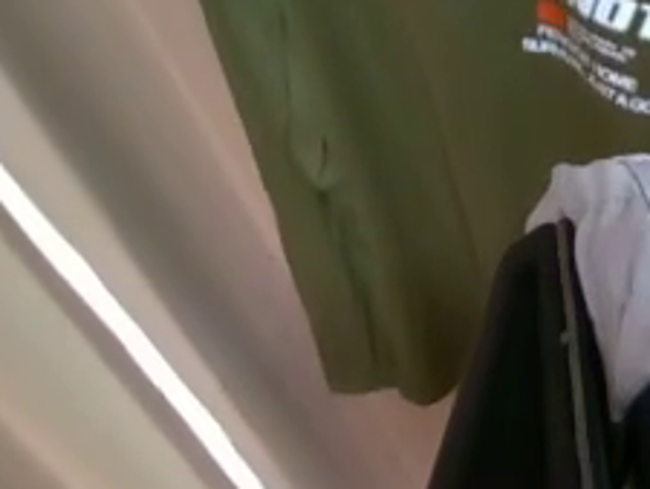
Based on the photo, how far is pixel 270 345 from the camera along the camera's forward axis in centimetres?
73.1

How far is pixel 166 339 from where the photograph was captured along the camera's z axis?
2.250 feet

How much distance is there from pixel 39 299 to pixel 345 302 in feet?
0.65

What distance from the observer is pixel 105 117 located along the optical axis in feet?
1.93

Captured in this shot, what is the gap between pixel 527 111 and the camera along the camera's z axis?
1.674 feet

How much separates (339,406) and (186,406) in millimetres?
139

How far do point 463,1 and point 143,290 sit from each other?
0.977 ft

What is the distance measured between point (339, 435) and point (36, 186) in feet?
1.18

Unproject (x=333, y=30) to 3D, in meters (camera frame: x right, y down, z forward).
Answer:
(0.007, -0.116, 0.528)

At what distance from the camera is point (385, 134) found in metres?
0.58

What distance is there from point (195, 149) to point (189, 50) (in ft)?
0.21

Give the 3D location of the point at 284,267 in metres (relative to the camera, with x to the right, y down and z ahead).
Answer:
(-0.027, 0.018, 0.713)

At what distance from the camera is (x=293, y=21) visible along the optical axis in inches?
21.07

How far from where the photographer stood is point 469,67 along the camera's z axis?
0.51 meters

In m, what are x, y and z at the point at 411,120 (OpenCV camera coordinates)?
(0.052, -0.073, 0.562)

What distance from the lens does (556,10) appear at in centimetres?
45.2

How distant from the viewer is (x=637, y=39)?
1.385 feet
